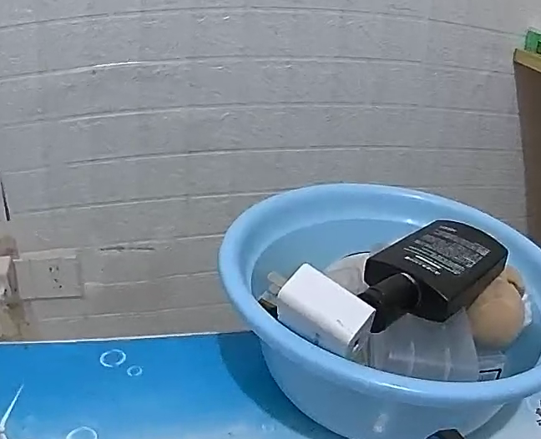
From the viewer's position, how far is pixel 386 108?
2.729 feet

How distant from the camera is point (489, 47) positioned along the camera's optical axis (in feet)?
2.68

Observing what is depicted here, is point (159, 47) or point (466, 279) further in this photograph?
point (159, 47)

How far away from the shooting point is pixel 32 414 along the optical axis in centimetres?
30.4

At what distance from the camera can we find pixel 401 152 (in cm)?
87.8

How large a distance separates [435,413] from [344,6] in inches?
25.47

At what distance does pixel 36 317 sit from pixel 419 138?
76.5 centimetres

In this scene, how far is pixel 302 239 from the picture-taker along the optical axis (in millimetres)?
413

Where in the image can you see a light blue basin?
(396, 406)

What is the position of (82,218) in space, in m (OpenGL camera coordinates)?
(-0.305, 0.006, -0.797)

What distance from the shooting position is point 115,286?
87.2 centimetres

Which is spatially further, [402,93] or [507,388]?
[402,93]

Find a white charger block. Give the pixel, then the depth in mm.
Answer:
(322, 310), 244 mm

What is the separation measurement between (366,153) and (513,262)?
506 millimetres

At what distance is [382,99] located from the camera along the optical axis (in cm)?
82.3

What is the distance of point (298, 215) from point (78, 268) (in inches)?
22.03

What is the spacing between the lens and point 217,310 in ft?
3.11

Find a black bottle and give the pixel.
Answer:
(442, 264)

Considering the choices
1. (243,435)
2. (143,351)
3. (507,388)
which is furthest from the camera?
(143,351)

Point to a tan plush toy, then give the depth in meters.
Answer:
(498, 310), 0.291 meters

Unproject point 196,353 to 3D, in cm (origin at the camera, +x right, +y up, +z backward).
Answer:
(-5.5, -10.1, -37.6)
